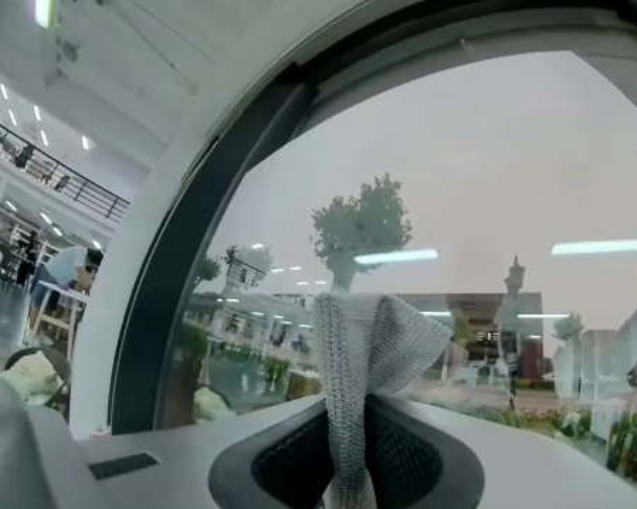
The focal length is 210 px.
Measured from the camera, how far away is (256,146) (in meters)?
0.827

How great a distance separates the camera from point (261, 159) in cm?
83.7

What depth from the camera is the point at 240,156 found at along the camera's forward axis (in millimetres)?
776

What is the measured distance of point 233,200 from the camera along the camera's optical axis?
2.434ft

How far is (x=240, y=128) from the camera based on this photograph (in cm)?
78.8

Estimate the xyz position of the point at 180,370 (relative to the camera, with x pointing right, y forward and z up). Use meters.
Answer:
(-0.413, 0.530, -0.317)

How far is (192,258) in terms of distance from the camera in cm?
62.2

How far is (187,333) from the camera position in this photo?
1.864 feet

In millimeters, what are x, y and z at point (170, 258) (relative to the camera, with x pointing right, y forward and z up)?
(-426, 580, -1)

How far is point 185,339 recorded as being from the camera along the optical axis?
0.560 metres
